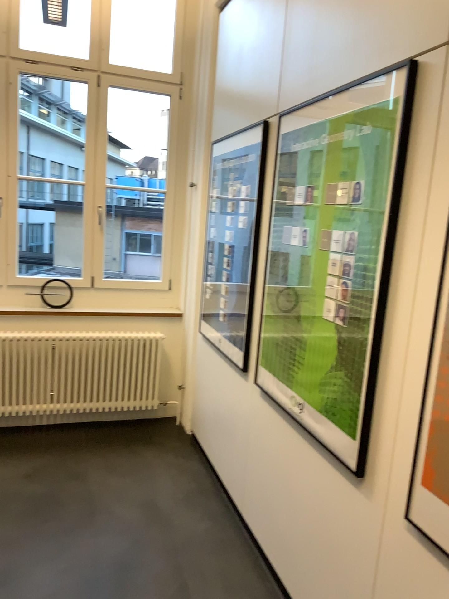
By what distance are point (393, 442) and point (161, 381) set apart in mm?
2625

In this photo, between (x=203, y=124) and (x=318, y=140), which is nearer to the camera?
(x=318, y=140)

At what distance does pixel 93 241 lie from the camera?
3830 millimetres

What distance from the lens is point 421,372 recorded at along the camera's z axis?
1400 millimetres

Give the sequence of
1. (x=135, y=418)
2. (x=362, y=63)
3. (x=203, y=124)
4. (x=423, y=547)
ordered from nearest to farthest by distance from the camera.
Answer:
1. (x=423, y=547)
2. (x=362, y=63)
3. (x=203, y=124)
4. (x=135, y=418)

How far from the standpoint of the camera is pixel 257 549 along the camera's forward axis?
250 cm

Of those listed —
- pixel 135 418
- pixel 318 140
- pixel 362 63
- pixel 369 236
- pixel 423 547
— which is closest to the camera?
pixel 423 547

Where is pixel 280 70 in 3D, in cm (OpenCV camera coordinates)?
(27, -106, 237)

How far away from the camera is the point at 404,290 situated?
148 cm

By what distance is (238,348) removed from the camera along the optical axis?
2.81m

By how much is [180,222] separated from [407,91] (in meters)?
2.57

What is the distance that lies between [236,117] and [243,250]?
0.85 meters

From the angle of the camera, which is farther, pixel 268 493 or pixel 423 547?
pixel 268 493

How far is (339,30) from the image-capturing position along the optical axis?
1.87m

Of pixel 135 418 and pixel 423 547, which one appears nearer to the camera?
pixel 423 547

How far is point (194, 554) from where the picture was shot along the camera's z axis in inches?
95.6

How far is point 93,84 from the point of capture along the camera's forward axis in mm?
3641

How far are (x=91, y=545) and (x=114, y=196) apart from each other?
2456mm

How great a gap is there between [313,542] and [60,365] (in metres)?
2.33

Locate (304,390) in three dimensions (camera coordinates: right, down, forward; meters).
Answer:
(0.32, 0.40, 2.01)

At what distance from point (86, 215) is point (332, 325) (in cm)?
253

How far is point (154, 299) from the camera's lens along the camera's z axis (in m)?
4.00

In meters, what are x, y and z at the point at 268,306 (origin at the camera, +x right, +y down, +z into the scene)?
(0.22, 0.07, 2.43)
